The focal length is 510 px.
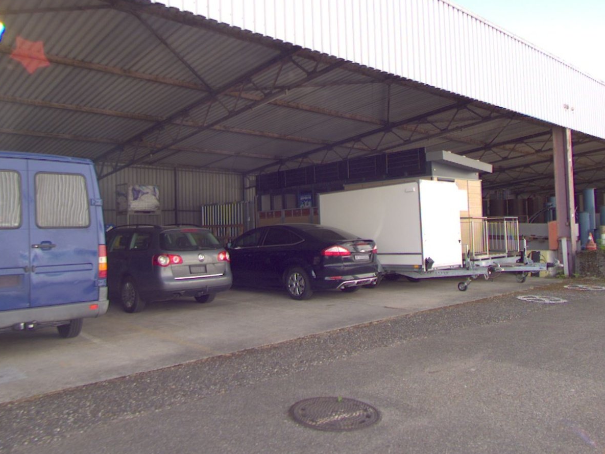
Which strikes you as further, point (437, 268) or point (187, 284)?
point (437, 268)

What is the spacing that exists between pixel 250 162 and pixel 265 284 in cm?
1307

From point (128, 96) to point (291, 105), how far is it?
4758mm

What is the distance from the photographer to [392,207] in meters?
11.7

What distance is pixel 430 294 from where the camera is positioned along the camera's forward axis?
412 inches

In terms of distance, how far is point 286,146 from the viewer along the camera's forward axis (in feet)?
68.1

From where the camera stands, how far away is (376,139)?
21062 mm

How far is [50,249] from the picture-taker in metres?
5.60

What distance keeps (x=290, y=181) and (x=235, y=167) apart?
24.4 ft

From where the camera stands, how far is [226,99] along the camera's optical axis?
1414 cm

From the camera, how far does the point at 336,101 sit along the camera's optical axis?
1555 cm

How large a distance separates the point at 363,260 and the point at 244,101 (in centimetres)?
672

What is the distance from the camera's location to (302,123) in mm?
17610

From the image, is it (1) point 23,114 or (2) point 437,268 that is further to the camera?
(1) point 23,114

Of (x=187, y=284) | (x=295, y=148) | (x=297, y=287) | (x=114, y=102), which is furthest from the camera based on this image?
(x=295, y=148)

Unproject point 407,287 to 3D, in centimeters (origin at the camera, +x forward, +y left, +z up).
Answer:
(1166, -232, -130)

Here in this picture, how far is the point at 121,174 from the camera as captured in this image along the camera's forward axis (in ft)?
65.4

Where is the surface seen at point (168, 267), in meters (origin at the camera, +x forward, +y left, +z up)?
(8.27, 2.23, -0.64)

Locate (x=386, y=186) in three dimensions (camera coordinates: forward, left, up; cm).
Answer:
(1185, -190, 90)

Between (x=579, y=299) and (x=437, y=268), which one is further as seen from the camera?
(x=437, y=268)

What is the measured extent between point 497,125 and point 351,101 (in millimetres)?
8125

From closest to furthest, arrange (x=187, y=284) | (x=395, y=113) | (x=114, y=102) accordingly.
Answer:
(x=187, y=284)
(x=114, y=102)
(x=395, y=113)

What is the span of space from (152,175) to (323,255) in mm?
13382
